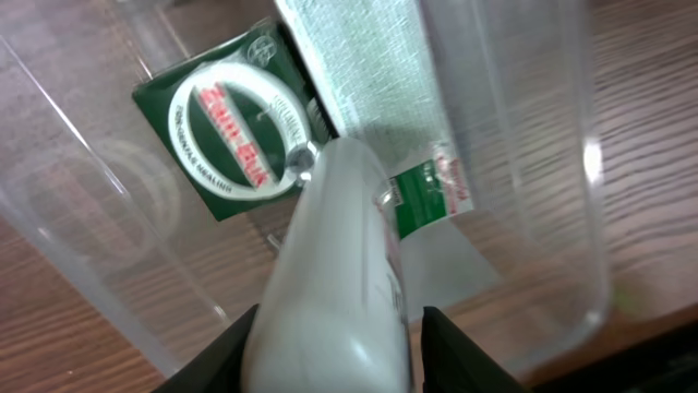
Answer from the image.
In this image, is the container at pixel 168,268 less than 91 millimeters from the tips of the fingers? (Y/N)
N.
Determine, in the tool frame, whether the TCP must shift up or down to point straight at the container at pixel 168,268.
Down.
